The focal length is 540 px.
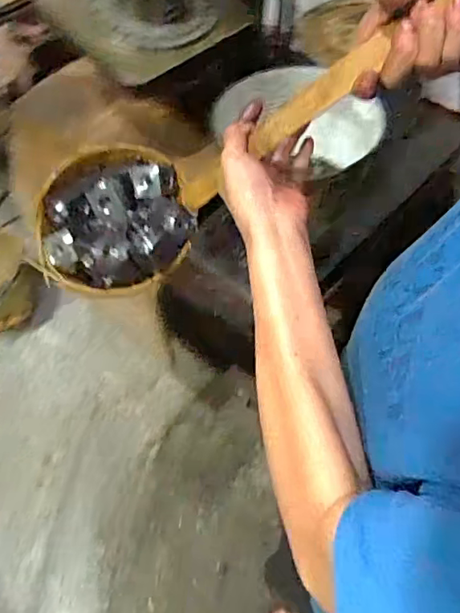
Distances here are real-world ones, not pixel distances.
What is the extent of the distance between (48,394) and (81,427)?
128 millimetres

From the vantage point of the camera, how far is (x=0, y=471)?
1436 mm

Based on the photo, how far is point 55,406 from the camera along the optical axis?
156.1cm

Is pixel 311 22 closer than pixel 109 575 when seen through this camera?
Yes

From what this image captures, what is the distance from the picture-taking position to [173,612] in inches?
50.84

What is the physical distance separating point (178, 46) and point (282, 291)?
0.568m

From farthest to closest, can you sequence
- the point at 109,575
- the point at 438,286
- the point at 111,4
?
the point at 109,575 → the point at 111,4 → the point at 438,286

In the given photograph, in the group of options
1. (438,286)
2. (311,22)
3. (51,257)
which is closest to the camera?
(438,286)

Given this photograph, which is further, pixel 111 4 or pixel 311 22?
pixel 311 22

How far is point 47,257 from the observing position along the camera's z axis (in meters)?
0.467

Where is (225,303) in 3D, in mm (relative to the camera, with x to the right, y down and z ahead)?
(-4, -18, 890)

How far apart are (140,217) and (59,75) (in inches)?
31.09

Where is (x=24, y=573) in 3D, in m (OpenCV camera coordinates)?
(-0.435, 0.543, 1.359)

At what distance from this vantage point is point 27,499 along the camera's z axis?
4.674ft

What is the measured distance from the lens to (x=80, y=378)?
1.615 m

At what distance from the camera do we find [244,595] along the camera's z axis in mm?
1287

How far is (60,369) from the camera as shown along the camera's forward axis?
5.269ft

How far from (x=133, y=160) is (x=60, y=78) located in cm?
74.2

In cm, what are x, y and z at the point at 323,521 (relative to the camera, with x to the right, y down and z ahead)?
(5.4, 11.3, 32.8)

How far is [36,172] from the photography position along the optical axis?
1312 millimetres

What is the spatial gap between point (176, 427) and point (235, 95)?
92.1 cm

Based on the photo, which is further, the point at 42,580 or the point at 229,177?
the point at 42,580

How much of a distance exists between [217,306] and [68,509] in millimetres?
782
